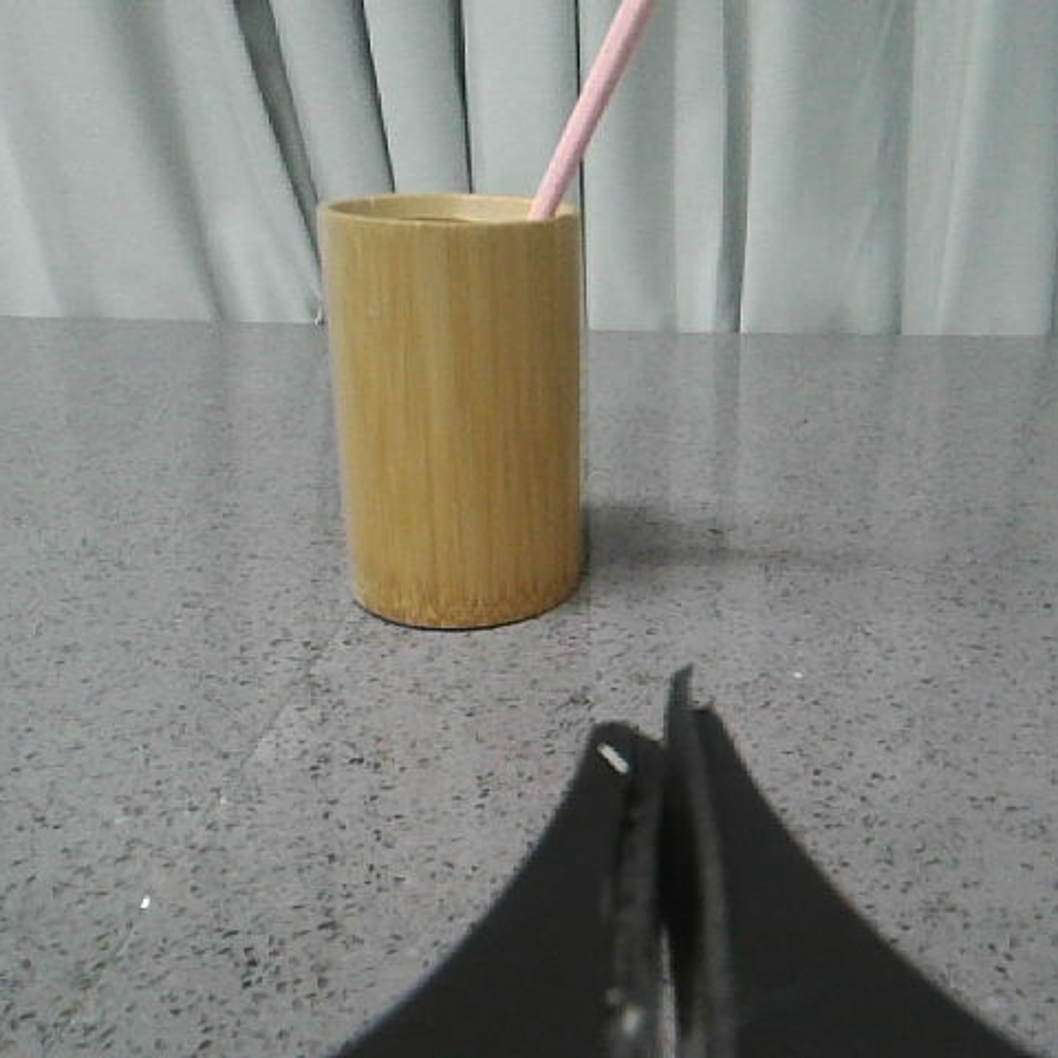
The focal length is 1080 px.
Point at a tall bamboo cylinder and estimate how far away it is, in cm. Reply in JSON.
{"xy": [452, 406], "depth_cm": 32.6}
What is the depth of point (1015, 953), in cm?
22.5
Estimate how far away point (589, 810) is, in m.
0.092
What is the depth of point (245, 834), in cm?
26.0
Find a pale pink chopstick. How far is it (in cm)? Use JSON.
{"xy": [596, 106], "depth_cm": 31.7}
